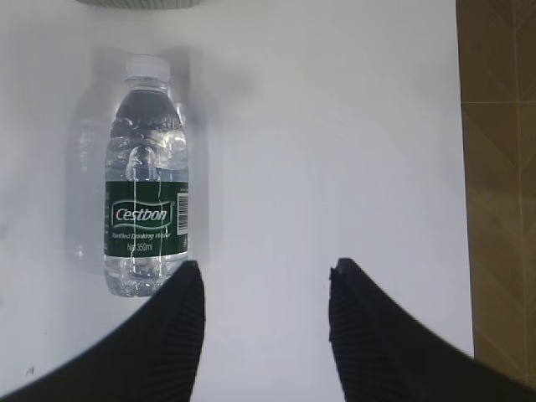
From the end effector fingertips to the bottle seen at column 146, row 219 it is 19.0cm.
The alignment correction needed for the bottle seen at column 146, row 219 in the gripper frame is 8.2cm to the left and 6.9cm down.
